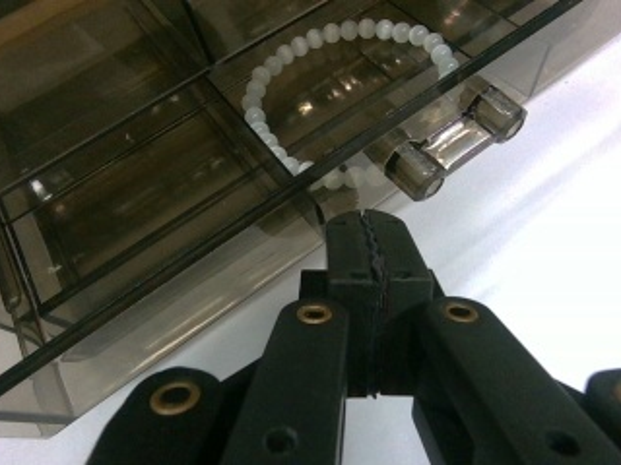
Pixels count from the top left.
Question: Which is the more faraway one, the spot at pixel 507,301 or the bar handle @ 458,142? Answer in a sentence.
Answer: Given the spot at pixel 507,301 and the bar handle @ 458,142, the farther one from the lens is the spot at pixel 507,301.

Question: How far does the camera sit from the spot at pixel 369,433? No need to be exact. Answer in a sentence.
Answer: The spot at pixel 369,433 sits 5 inches from the camera.

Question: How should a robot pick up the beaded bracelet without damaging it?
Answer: Grip it gently by a few beads and lift slowly so the strand doesn't snag or snap.

Question: How far is the spot at pixel 470,279 from where the picture was taken? No need to be exact. Answer in a sentence.
Answer: The camera is separated from the spot at pixel 470,279 by 5 inches.

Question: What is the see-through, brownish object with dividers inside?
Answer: A clear plastic organizer box

Question: Hey, which is nearer the camera, the spot at pixel 542,328 or the spot at pixel 394,138? Answer in a sentence.
Answer: The nearer to the camera, of the spot at pixel 542,328 and the spot at pixel 394,138, is the spot at pixel 394,138.

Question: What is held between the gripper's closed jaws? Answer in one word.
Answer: Nothing

